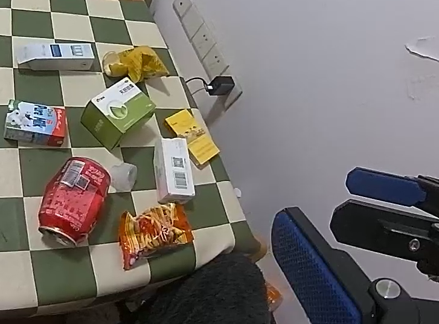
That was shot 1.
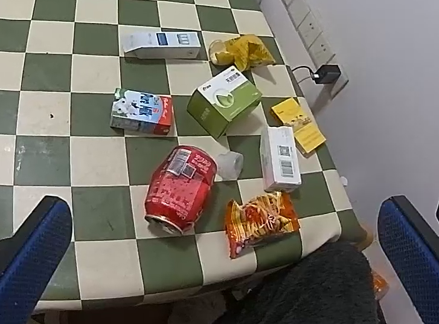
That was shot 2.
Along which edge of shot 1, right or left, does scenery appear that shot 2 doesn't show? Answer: right
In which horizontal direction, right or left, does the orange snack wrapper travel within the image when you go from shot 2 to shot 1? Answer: left
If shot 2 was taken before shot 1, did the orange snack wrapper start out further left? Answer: no
